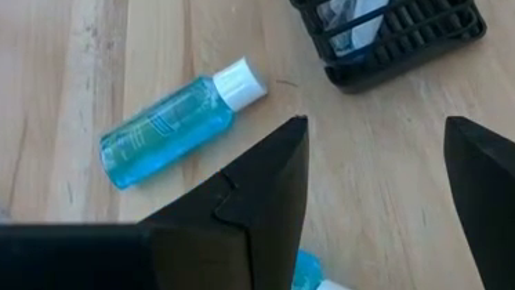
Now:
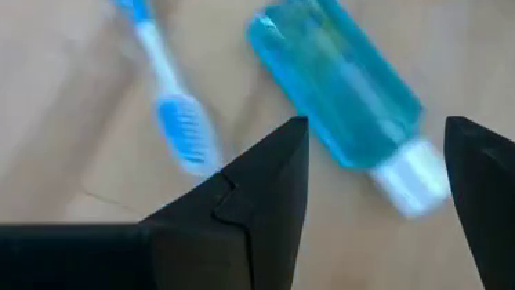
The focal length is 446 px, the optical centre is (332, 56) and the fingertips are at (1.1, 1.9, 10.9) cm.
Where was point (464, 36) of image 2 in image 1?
[328, 168]
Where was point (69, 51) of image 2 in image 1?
out of view
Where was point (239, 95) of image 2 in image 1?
out of view
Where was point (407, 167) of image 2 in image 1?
out of view
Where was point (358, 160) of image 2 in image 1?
out of view
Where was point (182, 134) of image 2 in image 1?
out of view
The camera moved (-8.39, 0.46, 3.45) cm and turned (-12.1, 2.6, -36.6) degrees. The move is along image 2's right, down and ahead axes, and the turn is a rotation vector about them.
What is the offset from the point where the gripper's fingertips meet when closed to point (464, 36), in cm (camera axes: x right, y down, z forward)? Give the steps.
In image 1: (328, 168)
Lens distortion: small
Without the rotation = (328, 168) rotated by (12.1, -2.6, 36.6) degrees = (274, 48)
Disparity in x = 274 - 464 = -190 px
Pixels from centre = 274 - 332 = -58 px
Depth = (focal length * move right - pixels from centre * move ahead) / disparity = (446 * (-8.39) - (-58) * 3.45) / (-190) = (-3741.94 - (-200.1)) / (-190) = -3541.84 / (-190) = 18.6 cm
Right of the camera = (x - centre x) * depth / focal length = (464 - 332) * 18.6 / 446 = 5.5 cm
Down from the camera = (y - centre y) * depth / focal length = (36 - 56) * 18.6 / 446 = -0.8 cm
Offset = (right, down, depth) - fingertips = (5.5, -0.8, 18.6) - (1.1, 1.9, 10.9) = (4.4, -2.7, 7.7) cm
Between the fingers? no
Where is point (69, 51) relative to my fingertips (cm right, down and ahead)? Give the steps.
In image 1: out of view, so can't triangulate
Estimated depth ≈ 17.5 cm
Right of the camera = (x - centre x) * depth / focal length = (69 - 332) * 17.5 / 446 = -10.3 cm
Down from the camera = (y - centre y) * depth / focal length = (51 - 56) * 17.5 / 446 = -0.2 cm
Offset = (right, down, depth) - fingertips = (-10.3, -0.2, 17.5) - (1.1, 1.9, 10.9) = (-11.4, -2.1, 6.6) cm
Between the fingers? no
